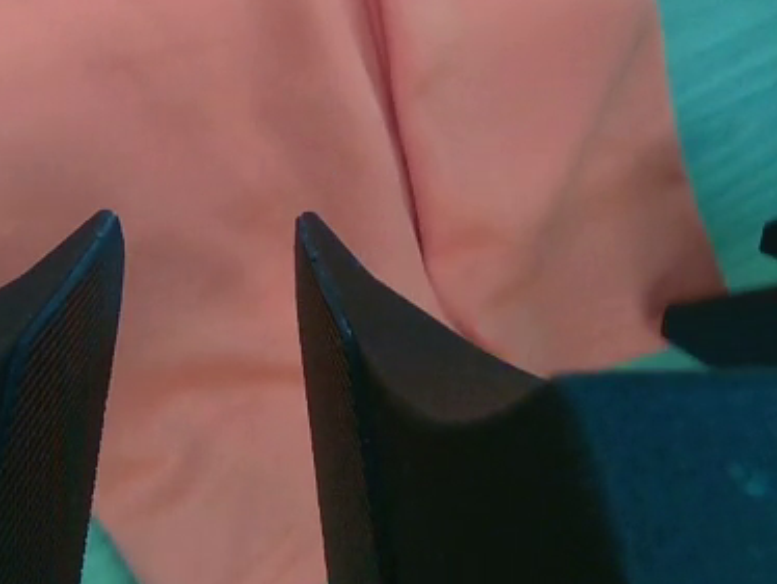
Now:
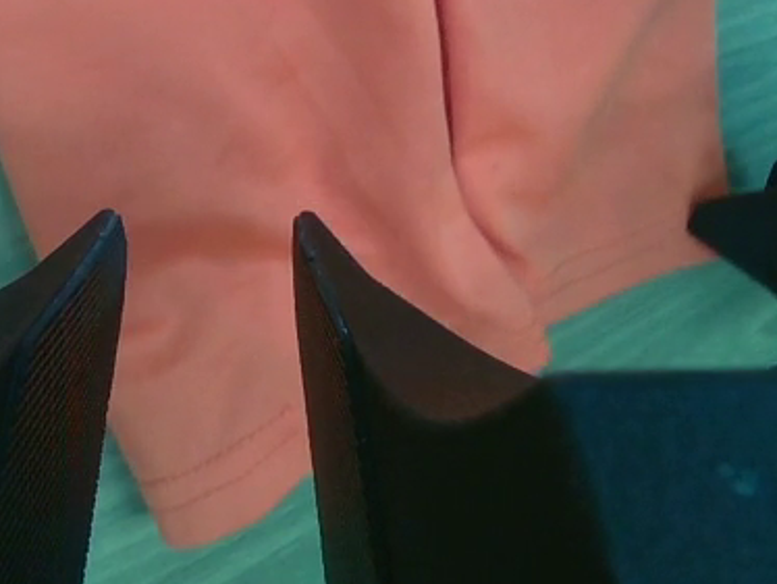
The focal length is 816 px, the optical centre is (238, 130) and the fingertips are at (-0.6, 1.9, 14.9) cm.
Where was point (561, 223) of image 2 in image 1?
[539, 310]
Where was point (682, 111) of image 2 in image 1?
[650, 187]
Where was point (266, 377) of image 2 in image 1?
[269, 503]
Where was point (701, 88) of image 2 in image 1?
[666, 161]
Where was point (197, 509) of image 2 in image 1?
out of view
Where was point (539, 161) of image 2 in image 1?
[508, 255]
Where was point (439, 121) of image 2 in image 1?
[408, 237]
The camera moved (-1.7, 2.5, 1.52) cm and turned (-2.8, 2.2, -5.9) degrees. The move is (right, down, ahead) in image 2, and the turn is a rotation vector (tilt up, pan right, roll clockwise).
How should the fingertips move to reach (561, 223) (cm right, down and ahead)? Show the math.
Match in image 1: (539, 310)
Lens distortion: small
With the camera's turn undone = (539, 310) rotated by (2.8, -2.2, 5.9) degrees = (484, 294)
Shift in x = 484 - 561 = -77 px
Pixels from centre = 484 - 238 = 246 px
Depth = (focal length * move right - pixels from centre * move ahead) / shift = (816 * (-1.7) - 246 * 1.52) / (-77) = (-1387.2 - 373.92) / (-77) = -1761.12 / (-77) = 22.9 cm
Right of the camera = (x - centre x) * depth / focal length = (561 - 238) * 22.9 / 816 = 9.1 cm
Down from the camera = (y - centre y) * depth / focal length = (223 - 130) * 22.9 / 816 = 2.6 cm
From the fingertips = (right, down, depth) - fingertips = (9.1, 2.6, 22.9) - (-0.6, 1.9, 14.9) = (9.7, 0.7, 8.0) cm
Would closing now pinch that exact spot? no
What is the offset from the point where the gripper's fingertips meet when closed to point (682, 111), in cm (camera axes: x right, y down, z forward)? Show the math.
Match in image 1: (650, 187)
Lens distortion: small
With the camera's turn undone = (650, 187) rotated by (2.8, -2.2, 5.9) degrees = (604, 186)
Shift in x = 604 - 682 = -78 px
Pixels from centre = 604 - 238 = 366 px
Depth = (focal length * move right - pixels from centre * move ahead) / shift = (816 * (-1.7) - 366 * 1.52) / (-78) = (-1387.2 - 556.32) / (-78) = -1943.52 / (-78) = 24.9 cm
Right of the camera: about 13.7 cm
Down from the camera: about -0.6 cm
From the fingertips = (right, down, depth) - fingertips = (13.7, -0.6, 24.9) - (-0.6, 1.9, 14.9) = (14.3, -2.5, 10.0) cm
Would closing now pinch that exact spot? no
